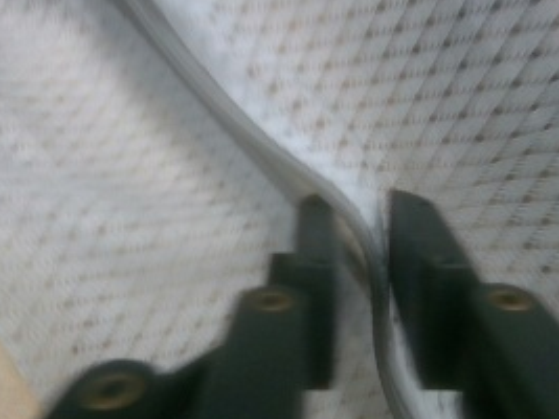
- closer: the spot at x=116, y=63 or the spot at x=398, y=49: The spot at x=398, y=49.
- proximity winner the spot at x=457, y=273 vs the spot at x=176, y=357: The spot at x=457, y=273.
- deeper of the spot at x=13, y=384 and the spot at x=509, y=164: The spot at x=13, y=384.
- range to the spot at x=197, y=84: 11.6 cm.
